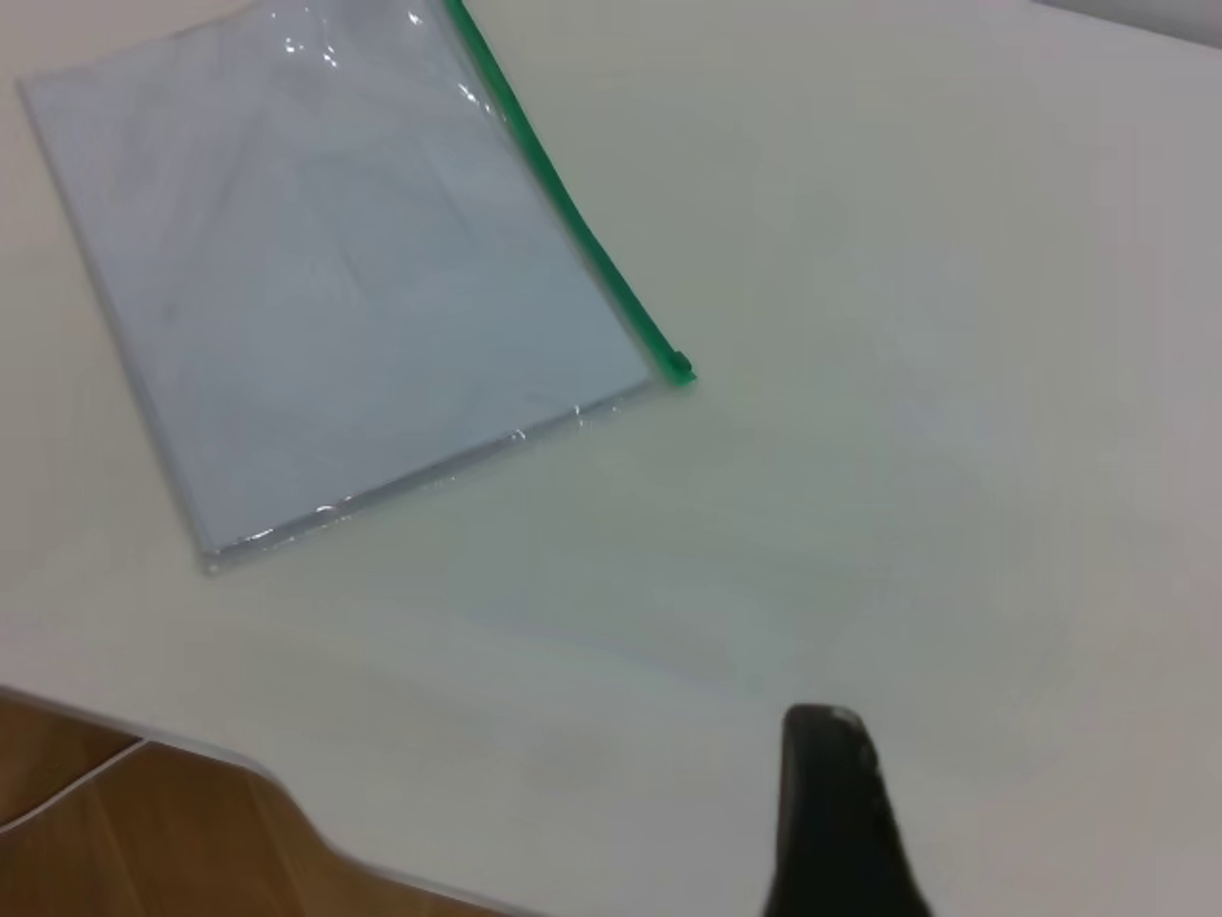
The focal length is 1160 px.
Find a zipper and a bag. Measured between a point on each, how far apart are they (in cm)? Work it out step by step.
Zipper: pixel (562, 211), depth ≈ 60.2 cm
Bag: pixel (365, 287), depth ≈ 57.0 cm
Gap across the image ≈ 10.5 cm
Depth gap = 60.2 − 57.0 = 3.2 cm
Total distance = √(gap across the image² + depth gap²) = √(10.5² + 3.2²) = 11.0 cm
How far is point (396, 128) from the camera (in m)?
0.621
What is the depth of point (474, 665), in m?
0.481
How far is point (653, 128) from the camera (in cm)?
63.6
